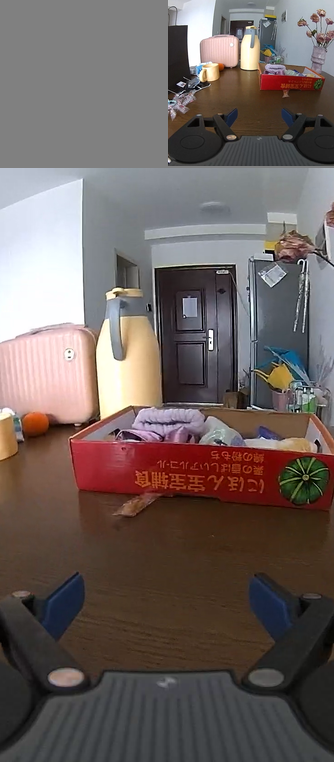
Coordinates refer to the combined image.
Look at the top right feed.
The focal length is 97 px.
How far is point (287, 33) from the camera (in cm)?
199.3
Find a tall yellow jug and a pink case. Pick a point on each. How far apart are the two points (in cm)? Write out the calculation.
Tall yellow jug: at (250, 49), depth ≈ 60.3 cm
Pink case: at (219, 51), depth ≈ 61.6 cm
Offset in the image plane ≈ 22.8 cm
Depth offset = 61.6 - 60.3 = 1.3 cm
Total distance = √(offset in the image plane² + depth offset²) = √(22.8² + 1.3²) = 22.8 cm
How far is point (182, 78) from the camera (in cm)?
40.0
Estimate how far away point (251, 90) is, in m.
0.400
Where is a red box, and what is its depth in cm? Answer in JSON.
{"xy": [291, 83], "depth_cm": 40.1}
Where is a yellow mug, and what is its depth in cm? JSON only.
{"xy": [210, 72], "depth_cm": 44.0}
